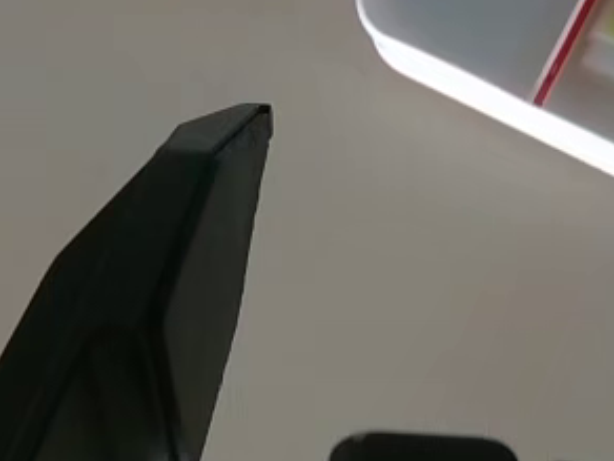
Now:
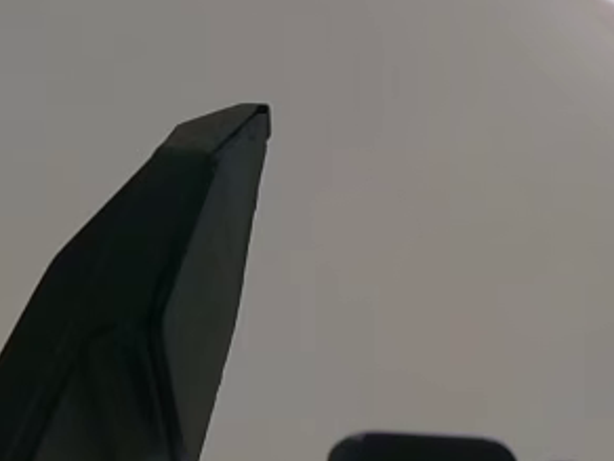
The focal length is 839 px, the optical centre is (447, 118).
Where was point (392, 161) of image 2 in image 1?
hidden
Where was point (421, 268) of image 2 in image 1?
[267, 411]
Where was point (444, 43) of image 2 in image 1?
hidden
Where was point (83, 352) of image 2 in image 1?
on the gripper
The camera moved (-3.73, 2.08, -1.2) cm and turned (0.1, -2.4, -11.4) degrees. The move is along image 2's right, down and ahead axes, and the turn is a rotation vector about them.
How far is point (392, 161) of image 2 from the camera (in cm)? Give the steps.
Match in image 1: hidden, so can't triangulate
Depth ≈ 20.4 cm
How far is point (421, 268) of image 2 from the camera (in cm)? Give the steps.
Match in image 1: (267, 411)
Lens distortion: small
Corrected for the turn = (267, 411) rotated by (-0.1, 2.4, 11.4) degrees = (249, 372)
Disparity in x = 249 − 421 = -172 px
Pixels from centre = 249 − 447 = -198 px
Depth = (focal length × move right − pixels from centre × move ahead) ÷ disparity = (839 × (-3.73) − (-198) × (-1.2)) ÷ (-172) = (-3129.47 − 237.6) ÷ (-172) = -3367.07 ÷ (-172) = 19.6 cm
